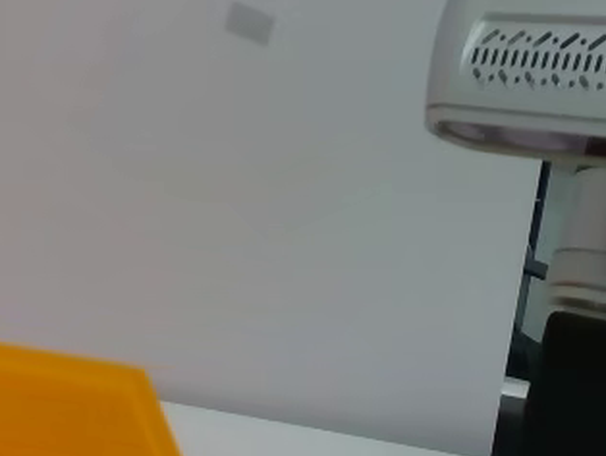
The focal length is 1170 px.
Quick check: how far is the surface at (170,296) from the surface at (342,232)? I need it in cm.
12.5 cm.
Looking at this photo, what's the depth of the surface at (560,180)? I need it in cm.
243.3 cm.
Depth of the surface at (288,161) from the viewer? I need it in cm.
77.2 cm.
what is distance of the surface at (477,213) to the camera
I need it in cm.
76.5 cm.
depth from camera for the surface at (342,232)
I need it in cm.
77.7 cm.
Depth estimate for the surface at (249,294), please. I need it in cm.
79.3 cm.
How far does the surface at (560,180) sit from the surface at (477,213)? I need it in cm.
172.4 cm.
distance from camera to the surface at (166,142)? I need it in cm.
77.9 cm.
